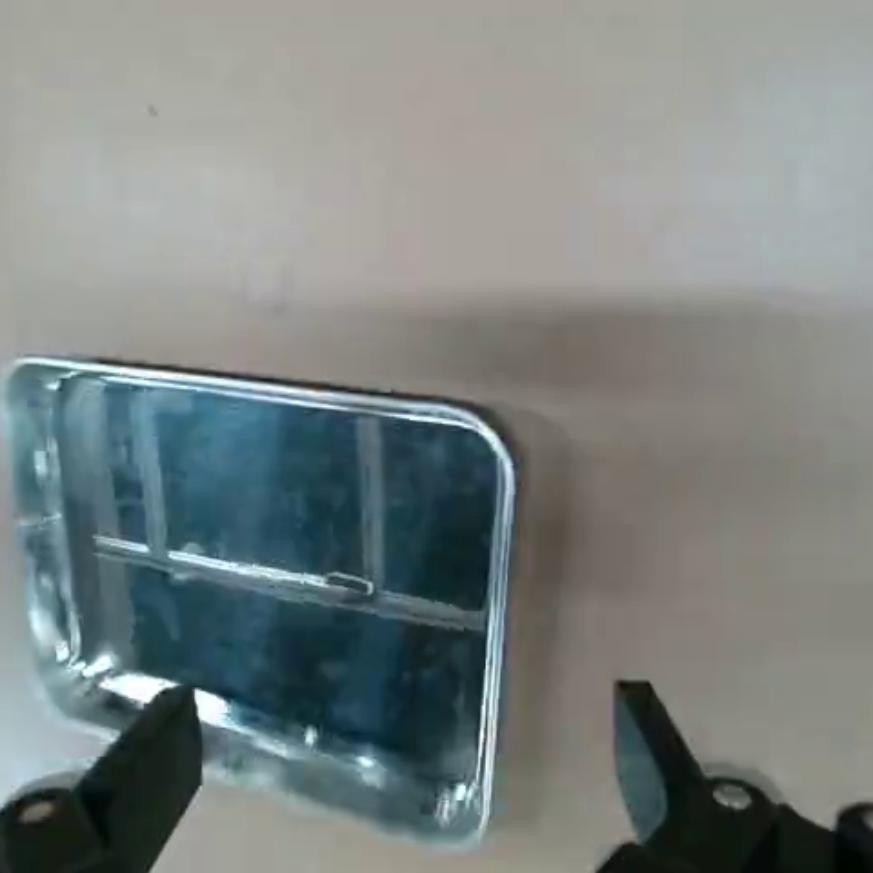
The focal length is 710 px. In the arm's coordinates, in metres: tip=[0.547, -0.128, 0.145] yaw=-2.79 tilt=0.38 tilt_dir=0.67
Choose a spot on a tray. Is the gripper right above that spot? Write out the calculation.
Tray: at (259, 573)
Spot straight below the gripper: (553, 501)
Offset right in the picture ≈ -0.141 m
Offset up in the picture ≈ -0.051 m
Picture right, in the arm's axes = (cos(yaw), sin(yaw)) = (cos(-2.79), sin(-2.79)) = (-0.939, -0.344)
Picture up, in the arm's axes = (-sin(yaw), cos(yaw)) = (0.344, -0.939)
Move = offset right × picture right + offset up × picture up = -0.141 × (-0.939, -0.344) + (-0.051) × (0.344, -0.939) = (0.115, 0.096) m
New position = tip + move = (0.547, -0.128) + (0.115, 0.096) = (0.662, -0.032) m
Distance to move = √(0.115² + 0.096²) = 0.150 m
Lined up (within 0.02 m)? 0.150 ≥ 0.02, so no
